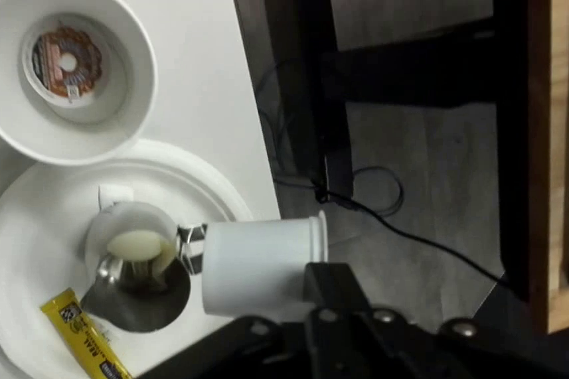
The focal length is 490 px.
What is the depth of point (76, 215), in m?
0.390
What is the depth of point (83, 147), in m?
0.270
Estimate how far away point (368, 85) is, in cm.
89.9
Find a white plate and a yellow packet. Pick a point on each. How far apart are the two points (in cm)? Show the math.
White plate: pixel (29, 266), depth ≈ 38.9 cm
Yellow packet: pixel (93, 354), depth ≈ 41.1 cm
Offset in the image plane ≈ 8.8 cm
Depth offset = 41.1 − 38.9 = 2.2 cm
Straight-line distance = √(offset in the image plane² + depth offset²) = √(8.8² + 2.2²) = 9.1 cm
